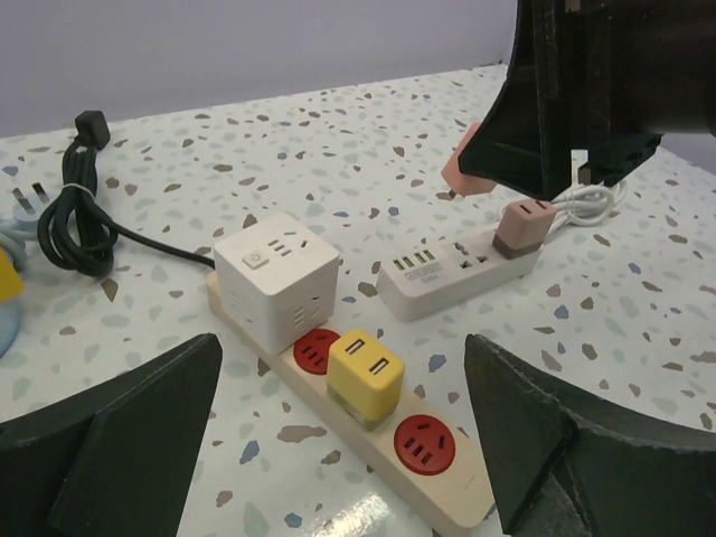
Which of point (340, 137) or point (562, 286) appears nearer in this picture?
point (562, 286)

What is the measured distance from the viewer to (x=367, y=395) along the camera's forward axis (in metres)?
0.233

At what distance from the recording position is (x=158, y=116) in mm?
551

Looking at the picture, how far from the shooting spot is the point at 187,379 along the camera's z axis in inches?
4.70

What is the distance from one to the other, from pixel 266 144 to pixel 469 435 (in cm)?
40.4

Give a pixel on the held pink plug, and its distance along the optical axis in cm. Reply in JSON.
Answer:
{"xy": [465, 180], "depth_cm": 28.9}

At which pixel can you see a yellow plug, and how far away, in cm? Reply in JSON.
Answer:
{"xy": [366, 375], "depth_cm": 23.0}

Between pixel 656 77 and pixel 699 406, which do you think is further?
pixel 699 406

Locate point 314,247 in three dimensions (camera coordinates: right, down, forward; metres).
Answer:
(-0.032, -0.015, 0.278)

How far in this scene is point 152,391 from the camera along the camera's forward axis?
10.0cm

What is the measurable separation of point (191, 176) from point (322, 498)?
1.177ft

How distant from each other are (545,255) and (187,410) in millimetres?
399

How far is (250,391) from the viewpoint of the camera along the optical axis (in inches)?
11.81

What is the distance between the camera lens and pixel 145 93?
56.1 centimetres

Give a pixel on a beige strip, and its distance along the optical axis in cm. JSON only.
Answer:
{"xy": [369, 439], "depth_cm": 25.6}

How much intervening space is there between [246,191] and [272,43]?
28.0 centimetres

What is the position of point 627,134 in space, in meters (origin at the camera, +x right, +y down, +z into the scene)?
(0.121, -0.064, 0.200)

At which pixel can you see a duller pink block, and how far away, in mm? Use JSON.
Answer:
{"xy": [523, 223], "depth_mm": 354}

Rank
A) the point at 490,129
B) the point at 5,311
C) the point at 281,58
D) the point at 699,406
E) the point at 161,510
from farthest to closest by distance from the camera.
the point at 281,58 > the point at 699,406 > the point at 5,311 > the point at 490,129 > the point at 161,510

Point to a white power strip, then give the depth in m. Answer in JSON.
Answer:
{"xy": [448, 272], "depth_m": 0.362}

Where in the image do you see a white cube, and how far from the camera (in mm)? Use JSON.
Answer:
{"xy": [274, 274], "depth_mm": 258}

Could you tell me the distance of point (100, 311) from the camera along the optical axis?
1.091 ft

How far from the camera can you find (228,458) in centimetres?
26.6
